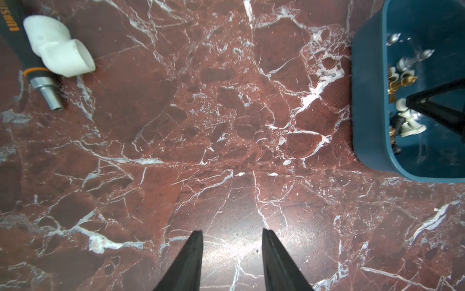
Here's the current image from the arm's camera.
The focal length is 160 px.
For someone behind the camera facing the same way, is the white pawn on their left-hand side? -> no
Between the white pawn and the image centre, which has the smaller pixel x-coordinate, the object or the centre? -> the centre
